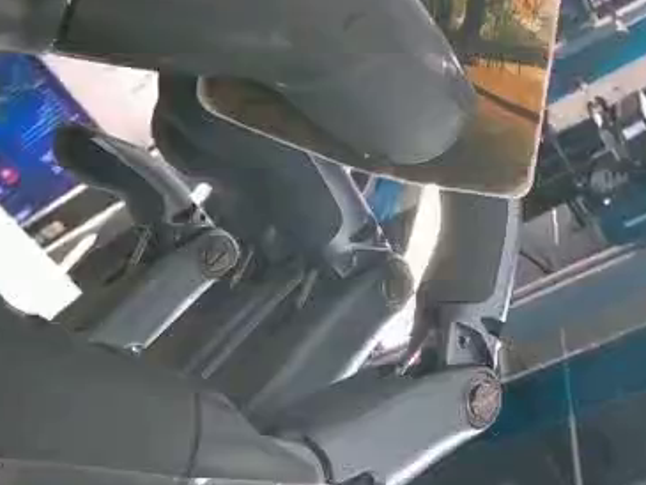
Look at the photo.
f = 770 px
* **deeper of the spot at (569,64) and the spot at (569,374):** The spot at (569,64)
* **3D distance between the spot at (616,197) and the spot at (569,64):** 2.5 m
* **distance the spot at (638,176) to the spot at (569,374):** 0.6 m
